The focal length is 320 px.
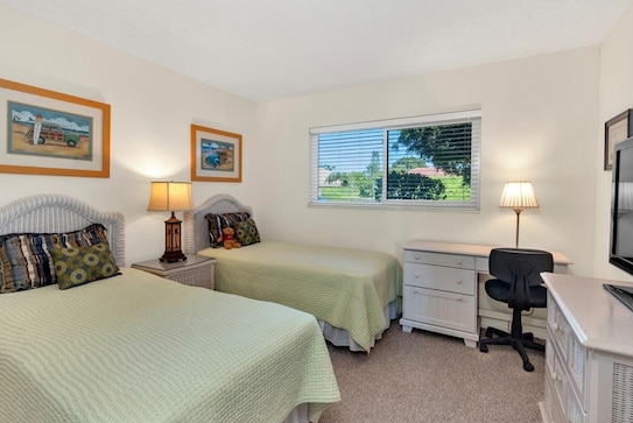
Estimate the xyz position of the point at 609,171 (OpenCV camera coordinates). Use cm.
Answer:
(217, -29, 235)

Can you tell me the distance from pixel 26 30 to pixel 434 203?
3.58 meters

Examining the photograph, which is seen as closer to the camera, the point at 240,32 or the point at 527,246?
the point at 240,32

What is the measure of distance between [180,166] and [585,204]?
371 centimetres

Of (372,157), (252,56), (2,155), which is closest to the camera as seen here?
(2,155)

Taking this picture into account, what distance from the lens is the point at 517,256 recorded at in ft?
7.50

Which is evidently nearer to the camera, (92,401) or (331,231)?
(92,401)

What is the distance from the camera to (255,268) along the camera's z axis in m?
2.88

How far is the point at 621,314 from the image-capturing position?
1.16 meters

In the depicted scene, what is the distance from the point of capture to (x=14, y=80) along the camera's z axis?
2089 millimetres

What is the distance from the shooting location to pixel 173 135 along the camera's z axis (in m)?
3.15

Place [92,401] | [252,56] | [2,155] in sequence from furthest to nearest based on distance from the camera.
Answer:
[252,56] → [2,155] → [92,401]

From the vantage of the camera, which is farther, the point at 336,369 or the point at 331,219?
the point at 331,219

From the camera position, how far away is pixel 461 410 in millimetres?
1877

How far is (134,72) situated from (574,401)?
3590mm

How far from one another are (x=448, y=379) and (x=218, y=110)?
3.45 metres

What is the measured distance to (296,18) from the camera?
216 centimetres

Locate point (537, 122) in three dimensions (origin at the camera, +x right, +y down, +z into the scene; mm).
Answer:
(1934, -772, 2770)

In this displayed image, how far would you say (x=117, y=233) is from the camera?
2.64 metres

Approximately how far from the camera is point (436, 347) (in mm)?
2646

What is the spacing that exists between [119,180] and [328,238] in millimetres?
2232

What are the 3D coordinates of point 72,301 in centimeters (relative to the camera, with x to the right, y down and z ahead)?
(-138, 51, 178)

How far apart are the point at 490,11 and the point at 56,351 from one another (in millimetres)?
2987
